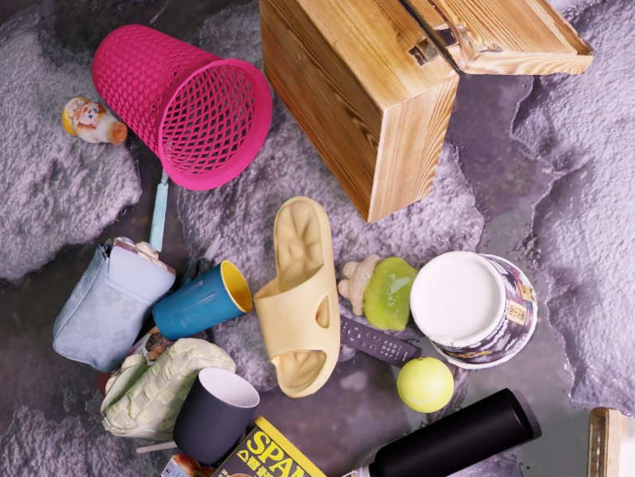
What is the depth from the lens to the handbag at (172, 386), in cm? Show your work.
Edge pixels: (122, 437), (218, 346)
Real size across the line of sight ~ 18.1 cm
Size in the image = sqrt((218 - 122)**2 + (437 - 346)**2) = 132 px
Focal length ~ 750 px
Distance from the camera = focal length * real size / size in the image = 750 * 18.1 / 132 = 102.8 cm
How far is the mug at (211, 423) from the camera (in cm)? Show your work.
Edge pixels: (235, 373), (192, 458)
Real size across the line of sight ~ 12.3 cm
Size in the image = sqrt((235 - 192)**2 + (458 - 373)**2) = 95 px
Distance from the camera = focal length * real size / size in the image = 750 * 12.3 / 95 = 97.1 cm
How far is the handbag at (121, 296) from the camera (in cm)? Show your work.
Edge pixels: (136, 247), (65, 357)
Real size across the line of sight ~ 18.9 cm
Size in the image = sqrt((136 - 65)**2 + (357 - 247)**2) = 131 px
Distance from the camera = focal length * real size / size in the image = 750 * 18.9 / 131 = 108.2 cm
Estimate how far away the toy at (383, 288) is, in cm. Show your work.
Edge pixels: (338, 288), (410, 288)
Real size across the line of sight ~ 9.1 cm
Size in the image = 410 - 338 = 72 px
Distance from the camera = focal length * real size / size in the image = 750 * 9.1 / 72 = 94.8 cm
